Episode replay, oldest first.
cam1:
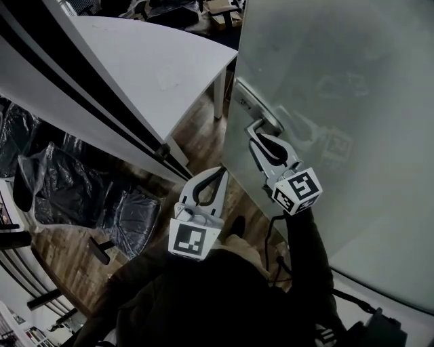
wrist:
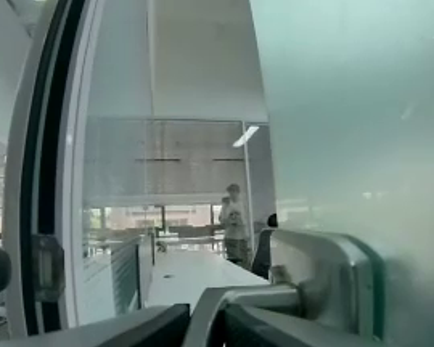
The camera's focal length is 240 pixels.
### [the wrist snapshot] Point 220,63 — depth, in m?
3.5 m.

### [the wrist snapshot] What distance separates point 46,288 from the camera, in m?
0.2 m.

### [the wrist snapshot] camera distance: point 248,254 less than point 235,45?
Yep.

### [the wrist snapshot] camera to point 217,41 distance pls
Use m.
3.5 m.

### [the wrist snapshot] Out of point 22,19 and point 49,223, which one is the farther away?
Point 22,19.

